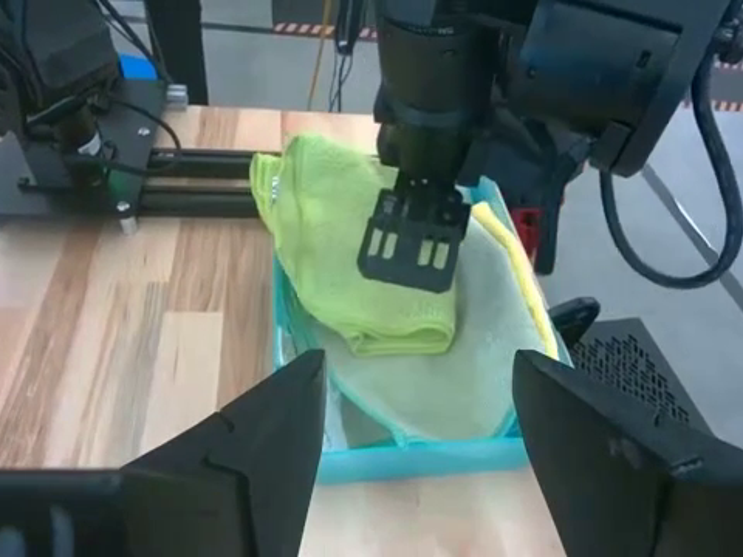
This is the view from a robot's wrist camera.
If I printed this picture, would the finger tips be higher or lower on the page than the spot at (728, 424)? In the picture, the finger tips appear higher than the spot at (728, 424).
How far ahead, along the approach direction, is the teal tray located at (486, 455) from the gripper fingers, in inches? 6 in more.
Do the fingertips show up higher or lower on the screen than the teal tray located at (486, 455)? The fingertips are higher in the 2D image.
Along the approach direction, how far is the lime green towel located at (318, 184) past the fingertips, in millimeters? About 269 mm along the axis.
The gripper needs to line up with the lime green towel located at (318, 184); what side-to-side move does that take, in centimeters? About 5 cm left.
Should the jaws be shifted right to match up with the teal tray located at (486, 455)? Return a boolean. True
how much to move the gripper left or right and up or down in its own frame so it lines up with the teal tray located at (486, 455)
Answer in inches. You'd move 2 in right and 6 in down.
